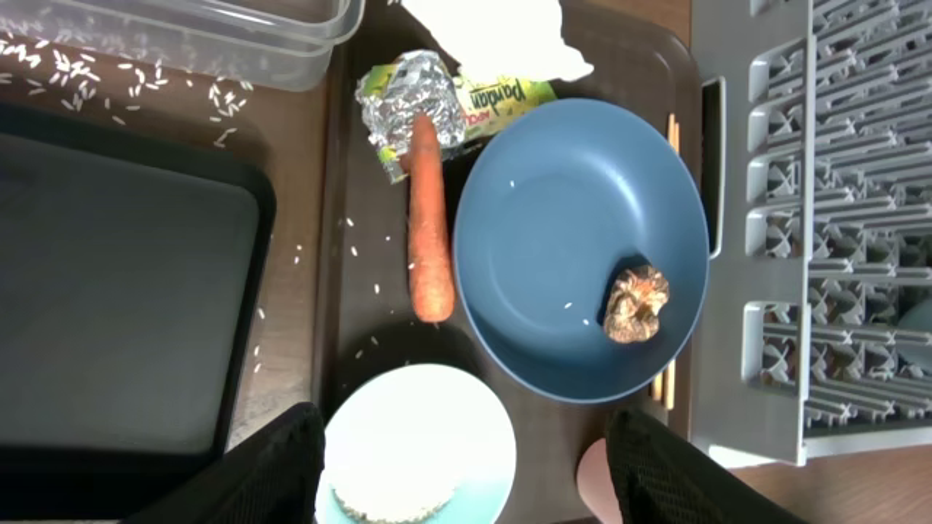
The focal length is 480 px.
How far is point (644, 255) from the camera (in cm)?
38.0
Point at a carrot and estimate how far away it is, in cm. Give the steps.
Position in the image: (428, 239)
Endpoints: (415, 119), (435, 320)
Span in the image = sqrt((435 - 415)^2 + (320 - 119)^2) = 202 px
Physical span: about 13.0 cm
Depth = focal length * physical span / span in the image = 480 * 13.0 / 202 = 30.9 cm
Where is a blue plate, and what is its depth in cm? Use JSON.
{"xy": [580, 205], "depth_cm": 36.4}
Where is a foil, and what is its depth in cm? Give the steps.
Position in the image: (402, 101)
Endpoints: (370, 132), (455, 90)
Span in the image = sqrt((455 - 370)^2 + (132 - 90)^2) = 95 px
Physical span: about 6.2 cm
Depth = focal length * physical span / span in the image = 480 * 6.2 / 95 = 31.3 cm
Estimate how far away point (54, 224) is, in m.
0.246
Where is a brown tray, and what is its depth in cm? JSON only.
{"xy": [645, 77], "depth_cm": 39.2}
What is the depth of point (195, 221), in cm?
26.8
